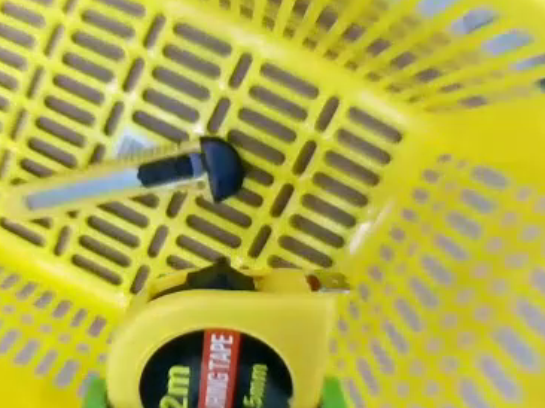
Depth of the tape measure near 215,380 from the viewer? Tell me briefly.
11.8 centimetres, roughly.
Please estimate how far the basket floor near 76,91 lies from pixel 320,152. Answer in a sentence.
My estimate is 14.4 centimetres.
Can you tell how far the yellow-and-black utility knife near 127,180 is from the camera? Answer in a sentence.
The yellow-and-black utility knife near 127,180 sits about 29.1 centimetres away.
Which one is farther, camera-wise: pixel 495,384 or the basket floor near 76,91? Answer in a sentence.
The farther one is the basket floor near 76,91.
